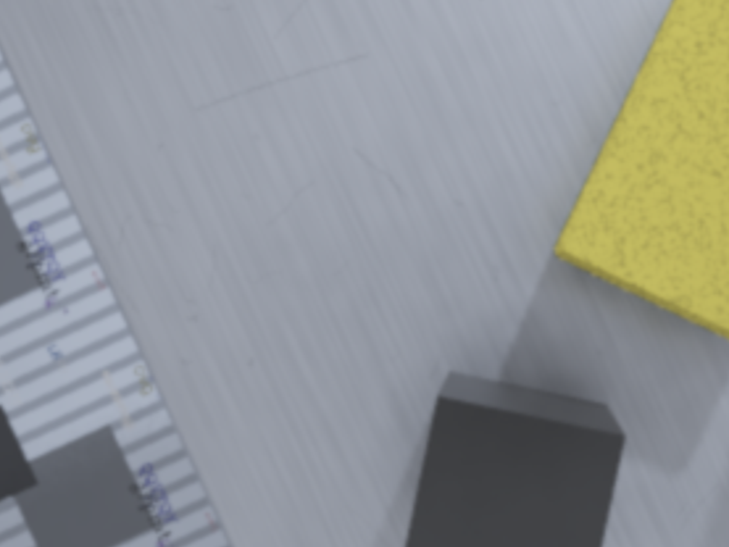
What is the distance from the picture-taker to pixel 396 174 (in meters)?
0.271

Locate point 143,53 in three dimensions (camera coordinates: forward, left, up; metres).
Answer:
(0.281, 0.062, 0.063)

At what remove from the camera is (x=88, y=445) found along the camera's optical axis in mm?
1125

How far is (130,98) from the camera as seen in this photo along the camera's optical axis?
11.11 inches

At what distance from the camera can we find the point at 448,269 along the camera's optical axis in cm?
26.9

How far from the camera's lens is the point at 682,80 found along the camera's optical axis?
9.09 inches

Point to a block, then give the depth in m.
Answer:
(514, 498), 0.222 m

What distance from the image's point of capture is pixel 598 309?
263mm

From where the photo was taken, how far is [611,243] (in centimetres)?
23.5

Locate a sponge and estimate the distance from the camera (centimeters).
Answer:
(727, 145), 22.9 centimeters

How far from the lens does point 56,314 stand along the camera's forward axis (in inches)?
44.35
